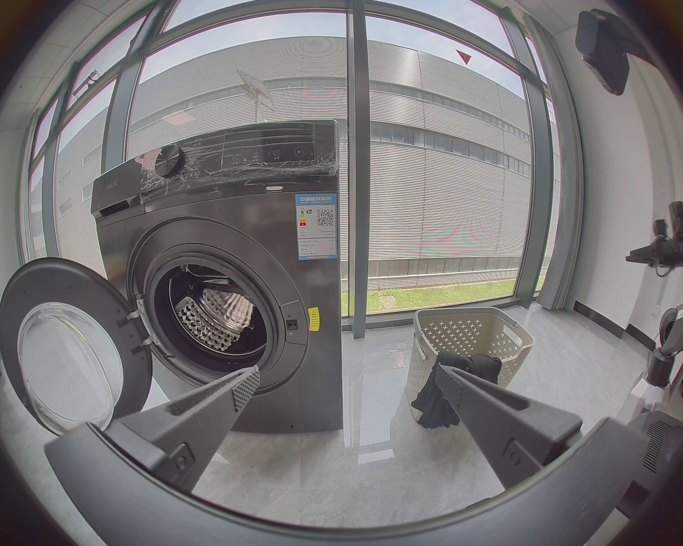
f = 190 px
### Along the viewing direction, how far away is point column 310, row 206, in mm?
Approximately 294 mm.

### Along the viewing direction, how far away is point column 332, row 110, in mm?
Approximately 756 mm.

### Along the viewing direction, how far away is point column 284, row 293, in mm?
Approximately 344 mm.

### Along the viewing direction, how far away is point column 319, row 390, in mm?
Approximately 434 mm.

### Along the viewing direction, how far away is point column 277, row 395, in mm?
Approximately 425 mm.

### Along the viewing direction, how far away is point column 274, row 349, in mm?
Approximately 382 mm.

